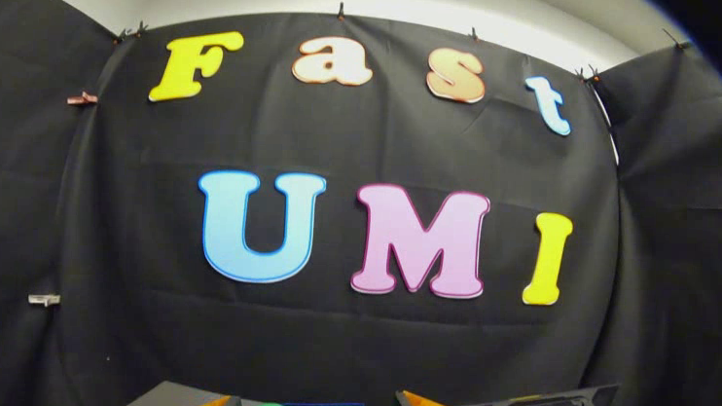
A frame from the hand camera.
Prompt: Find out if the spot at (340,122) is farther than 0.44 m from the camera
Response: Yes.

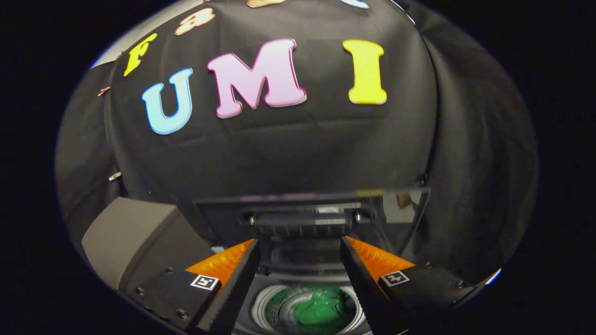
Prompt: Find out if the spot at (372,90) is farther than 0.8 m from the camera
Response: No.

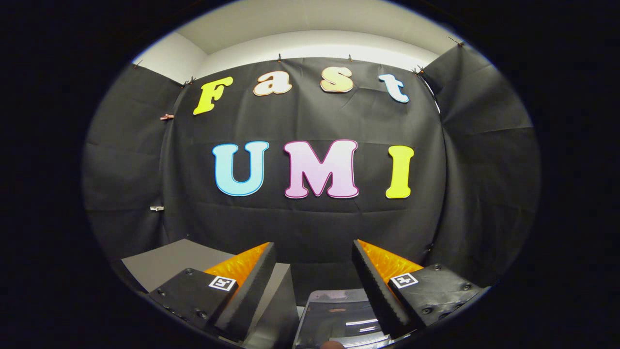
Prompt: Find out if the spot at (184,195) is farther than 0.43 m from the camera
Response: Yes.

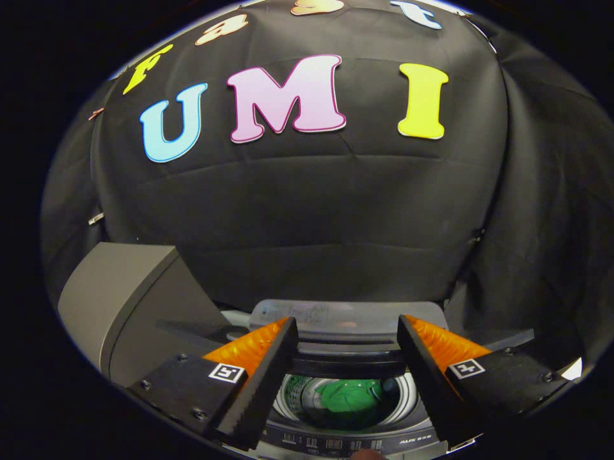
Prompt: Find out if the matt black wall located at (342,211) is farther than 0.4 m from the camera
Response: Yes.

